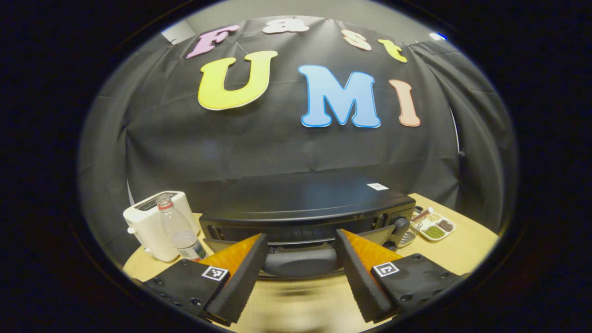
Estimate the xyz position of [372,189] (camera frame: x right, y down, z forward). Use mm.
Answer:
(148, 43, 260)

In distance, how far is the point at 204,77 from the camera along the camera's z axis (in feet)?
1.386

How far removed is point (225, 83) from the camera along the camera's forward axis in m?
0.458

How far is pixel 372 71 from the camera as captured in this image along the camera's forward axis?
51.3cm

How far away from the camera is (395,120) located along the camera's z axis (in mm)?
561

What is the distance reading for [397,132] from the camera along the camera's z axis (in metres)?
0.572

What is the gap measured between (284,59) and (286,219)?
677 mm

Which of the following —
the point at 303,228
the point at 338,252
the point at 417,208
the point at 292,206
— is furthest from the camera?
the point at 417,208

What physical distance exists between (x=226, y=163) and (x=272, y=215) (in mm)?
415

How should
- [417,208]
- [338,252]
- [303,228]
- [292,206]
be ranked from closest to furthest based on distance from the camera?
[338,252] → [303,228] → [292,206] → [417,208]

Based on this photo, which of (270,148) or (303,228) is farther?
(270,148)

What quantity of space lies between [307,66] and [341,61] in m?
0.187

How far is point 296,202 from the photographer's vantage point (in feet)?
0.764

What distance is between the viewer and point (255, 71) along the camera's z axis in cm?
45.6

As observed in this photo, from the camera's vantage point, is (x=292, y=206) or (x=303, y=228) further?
(x=292, y=206)

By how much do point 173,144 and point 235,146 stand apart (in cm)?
30.4

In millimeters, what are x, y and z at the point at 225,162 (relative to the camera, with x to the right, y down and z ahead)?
(-269, -31, 517)

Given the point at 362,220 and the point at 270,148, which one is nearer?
the point at 362,220

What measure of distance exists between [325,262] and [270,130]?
49.3 cm

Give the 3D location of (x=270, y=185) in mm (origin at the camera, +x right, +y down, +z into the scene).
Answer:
(-58, 40, 331)

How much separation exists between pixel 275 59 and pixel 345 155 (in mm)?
561

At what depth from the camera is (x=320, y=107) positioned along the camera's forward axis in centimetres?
51.6

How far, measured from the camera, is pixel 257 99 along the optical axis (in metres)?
0.487
